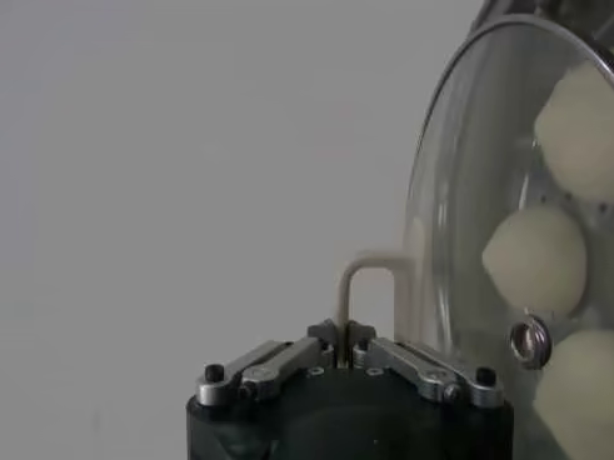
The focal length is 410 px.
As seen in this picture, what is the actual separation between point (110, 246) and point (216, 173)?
0.166m

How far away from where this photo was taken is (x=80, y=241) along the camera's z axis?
529 mm

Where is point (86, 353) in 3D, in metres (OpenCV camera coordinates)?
(-0.285, 0.159, 0.535)

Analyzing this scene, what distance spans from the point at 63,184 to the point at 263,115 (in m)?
0.269

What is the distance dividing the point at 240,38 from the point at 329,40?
0.112m

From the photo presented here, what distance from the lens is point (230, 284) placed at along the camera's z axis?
0.531 m

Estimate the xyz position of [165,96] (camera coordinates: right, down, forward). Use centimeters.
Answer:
(-17.8, -16.8, 52.2)

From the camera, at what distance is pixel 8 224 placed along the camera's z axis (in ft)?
1.732

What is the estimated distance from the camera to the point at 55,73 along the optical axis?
0.520m

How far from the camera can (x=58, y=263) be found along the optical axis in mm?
530

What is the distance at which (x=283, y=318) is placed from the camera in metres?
0.532

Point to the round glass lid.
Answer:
[464, 188]

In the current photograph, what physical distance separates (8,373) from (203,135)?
15.70 inches

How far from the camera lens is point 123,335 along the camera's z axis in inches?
21.02

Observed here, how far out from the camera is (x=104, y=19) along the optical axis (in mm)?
517
